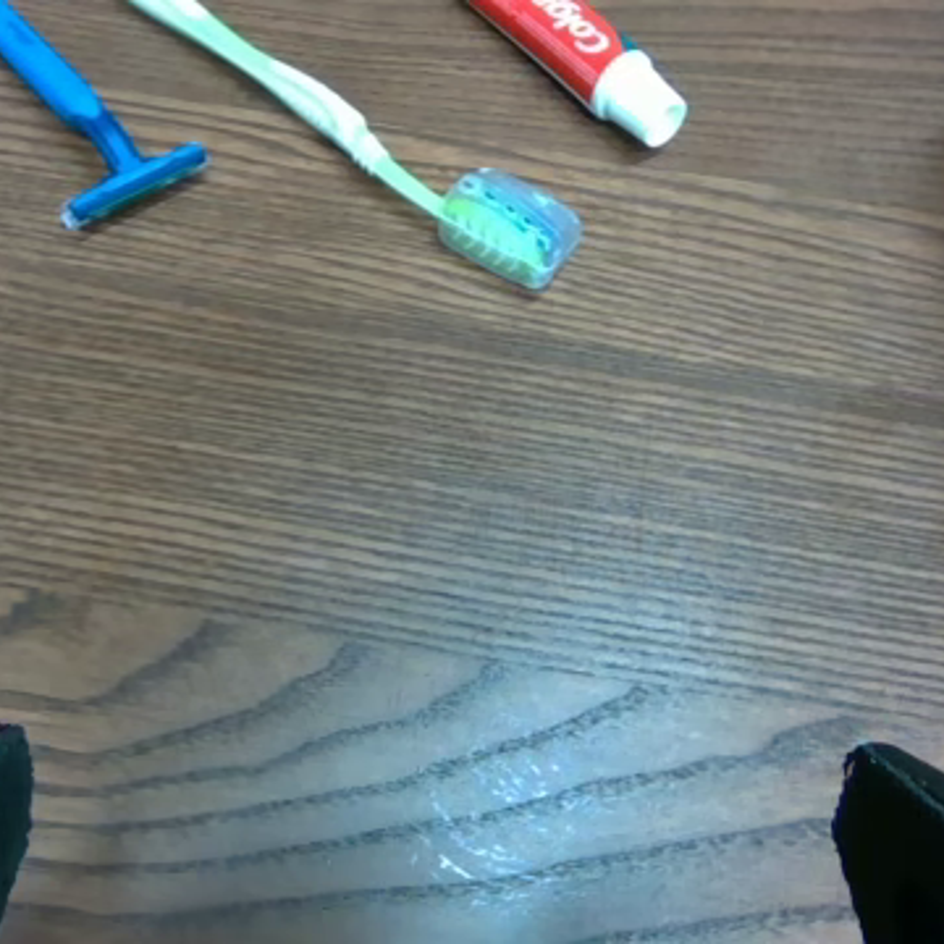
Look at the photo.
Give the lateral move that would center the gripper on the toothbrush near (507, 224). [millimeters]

Looks like 21mm right.

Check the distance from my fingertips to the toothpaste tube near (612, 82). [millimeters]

My estimate: 229mm.

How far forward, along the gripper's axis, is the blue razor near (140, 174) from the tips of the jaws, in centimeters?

Approximately 17.0cm.

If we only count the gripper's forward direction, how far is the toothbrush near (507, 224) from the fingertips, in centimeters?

16.4cm from the fingertips.

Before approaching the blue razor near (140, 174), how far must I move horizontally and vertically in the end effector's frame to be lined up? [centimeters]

Go 7.8cm left and 4.4cm up.

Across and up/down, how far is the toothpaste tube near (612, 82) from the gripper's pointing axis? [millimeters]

Move 55mm right and 66mm up.

